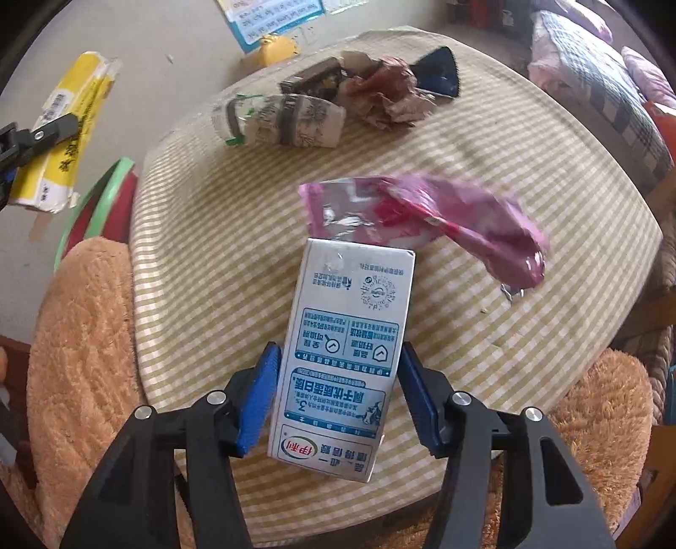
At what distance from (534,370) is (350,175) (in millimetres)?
191

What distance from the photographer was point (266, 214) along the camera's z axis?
0.193 m

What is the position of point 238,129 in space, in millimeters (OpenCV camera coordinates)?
(-99, -155, 211)

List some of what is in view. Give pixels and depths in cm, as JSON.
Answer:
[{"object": "small dark box", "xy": [313, 80], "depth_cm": 18.3}, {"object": "dark blue wrapper", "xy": [440, 72], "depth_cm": 17.3}, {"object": "white-and-blue milk carton", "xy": [347, 351], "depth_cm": 10.5}, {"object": "crushed paper cup", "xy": [287, 120], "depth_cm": 17.6}, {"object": "pink foil wrapper", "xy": [444, 224], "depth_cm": 11.8}]

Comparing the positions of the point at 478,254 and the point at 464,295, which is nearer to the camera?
the point at 478,254

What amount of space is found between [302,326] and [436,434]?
69 mm

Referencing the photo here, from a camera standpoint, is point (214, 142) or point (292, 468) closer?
point (292, 468)

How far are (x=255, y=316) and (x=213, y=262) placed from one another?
62 millimetres

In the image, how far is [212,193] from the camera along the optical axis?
8.48 inches

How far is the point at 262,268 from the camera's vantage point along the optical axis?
0.179m

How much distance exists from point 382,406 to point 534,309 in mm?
120

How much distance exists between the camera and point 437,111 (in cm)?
19.8

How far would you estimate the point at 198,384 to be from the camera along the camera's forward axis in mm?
162

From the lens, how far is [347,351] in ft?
0.344

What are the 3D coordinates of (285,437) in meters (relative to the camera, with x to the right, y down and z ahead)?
(-0.024, 0.069, 0.101)

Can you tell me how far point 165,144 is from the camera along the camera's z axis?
27.5 cm

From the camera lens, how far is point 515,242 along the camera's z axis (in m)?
0.098

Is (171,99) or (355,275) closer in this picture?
(355,275)
